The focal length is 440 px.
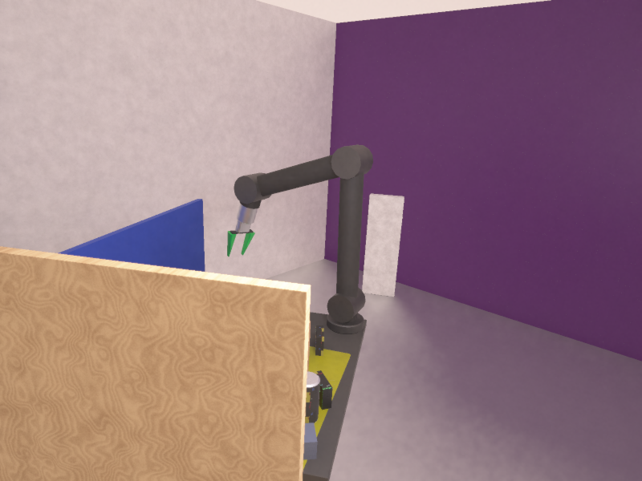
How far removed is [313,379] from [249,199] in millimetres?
780

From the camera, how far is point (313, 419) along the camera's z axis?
44.30 inches

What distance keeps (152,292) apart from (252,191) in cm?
113.6

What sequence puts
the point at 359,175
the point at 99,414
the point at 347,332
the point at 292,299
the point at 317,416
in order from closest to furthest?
the point at 292,299 < the point at 99,414 < the point at 317,416 < the point at 359,175 < the point at 347,332

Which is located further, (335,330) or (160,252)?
(335,330)

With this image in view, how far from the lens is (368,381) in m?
2.818

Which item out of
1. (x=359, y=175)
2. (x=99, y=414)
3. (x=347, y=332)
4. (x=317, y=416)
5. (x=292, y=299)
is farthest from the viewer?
(x=347, y=332)

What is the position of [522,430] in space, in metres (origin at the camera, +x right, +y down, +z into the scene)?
(1.126, 1.063, 2.451)

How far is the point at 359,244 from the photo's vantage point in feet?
5.074

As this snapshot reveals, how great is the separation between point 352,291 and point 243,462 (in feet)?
3.400

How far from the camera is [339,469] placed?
2.122 meters

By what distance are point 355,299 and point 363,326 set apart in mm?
121

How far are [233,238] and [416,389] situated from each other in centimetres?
169.1

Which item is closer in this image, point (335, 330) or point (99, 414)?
point (99, 414)

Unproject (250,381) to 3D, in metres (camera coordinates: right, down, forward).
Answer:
(-0.086, 0.172, 0.535)

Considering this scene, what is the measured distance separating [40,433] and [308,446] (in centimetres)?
56.6

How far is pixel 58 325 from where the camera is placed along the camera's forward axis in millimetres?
574

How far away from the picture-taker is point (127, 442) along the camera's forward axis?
60.6 cm

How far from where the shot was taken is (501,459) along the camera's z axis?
223.1cm

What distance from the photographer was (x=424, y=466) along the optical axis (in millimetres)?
2166

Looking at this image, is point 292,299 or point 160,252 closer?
point 292,299

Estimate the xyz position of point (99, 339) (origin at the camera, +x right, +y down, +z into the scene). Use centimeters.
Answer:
(-28.6, 12.8, 56.6)

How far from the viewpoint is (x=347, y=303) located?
1563mm
